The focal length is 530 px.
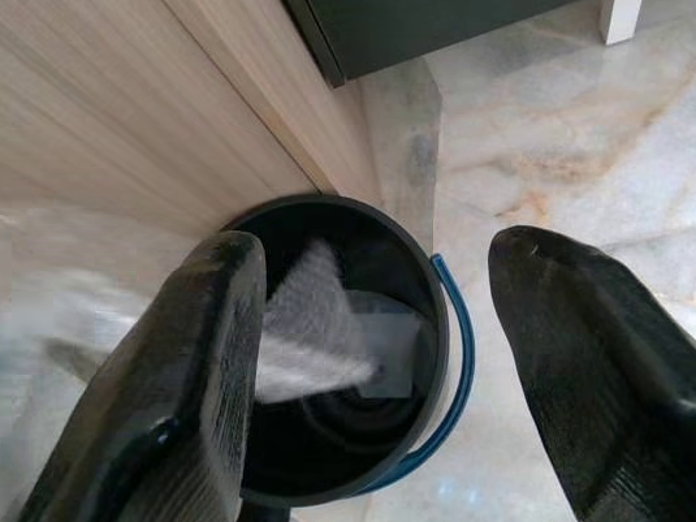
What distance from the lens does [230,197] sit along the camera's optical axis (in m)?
0.496

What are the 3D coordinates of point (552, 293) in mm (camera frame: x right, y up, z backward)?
(30, -5, -76)

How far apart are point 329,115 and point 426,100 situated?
1.043ft

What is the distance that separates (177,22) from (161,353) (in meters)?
0.300

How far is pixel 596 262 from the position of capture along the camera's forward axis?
72 mm

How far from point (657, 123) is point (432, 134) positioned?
1.008 feet

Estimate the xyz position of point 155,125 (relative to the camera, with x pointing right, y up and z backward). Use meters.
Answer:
(-0.140, 0.098, -0.382)

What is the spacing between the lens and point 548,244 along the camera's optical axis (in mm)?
82

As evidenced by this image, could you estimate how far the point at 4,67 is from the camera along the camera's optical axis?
0.310 metres

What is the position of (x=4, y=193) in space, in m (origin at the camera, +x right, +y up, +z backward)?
(-0.278, 0.055, -0.423)

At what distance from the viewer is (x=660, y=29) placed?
75.2 cm

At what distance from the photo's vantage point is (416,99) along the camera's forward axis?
2.781ft

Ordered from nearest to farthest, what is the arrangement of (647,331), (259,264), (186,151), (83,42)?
(647,331)
(259,264)
(83,42)
(186,151)

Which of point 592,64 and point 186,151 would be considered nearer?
point 186,151

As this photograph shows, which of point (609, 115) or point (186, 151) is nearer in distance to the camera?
point (186, 151)

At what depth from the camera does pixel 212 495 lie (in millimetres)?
63

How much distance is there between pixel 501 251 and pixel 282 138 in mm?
361

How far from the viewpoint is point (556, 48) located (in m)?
0.795

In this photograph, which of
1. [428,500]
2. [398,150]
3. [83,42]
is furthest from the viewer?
[398,150]

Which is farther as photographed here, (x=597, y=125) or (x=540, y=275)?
(x=597, y=125)

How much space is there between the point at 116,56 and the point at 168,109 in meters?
0.057

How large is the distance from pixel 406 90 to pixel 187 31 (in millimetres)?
591

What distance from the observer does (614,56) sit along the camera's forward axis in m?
0.761
